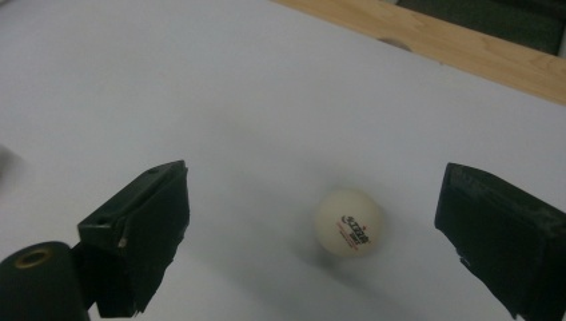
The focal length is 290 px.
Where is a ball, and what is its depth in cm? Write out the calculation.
Pixel: (349, 214)
Edge pixels: (348, 189), (348, 256)
Apparent span = 256 - 189 = 67 px
Physical span: about 3.7 cm
Depth = focal length * physical span / apparent span = 290 * 3.7 / 67 = 16.0 cm
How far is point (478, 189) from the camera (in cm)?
7.3
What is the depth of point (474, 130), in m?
0.24
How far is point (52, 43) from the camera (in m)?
0.28
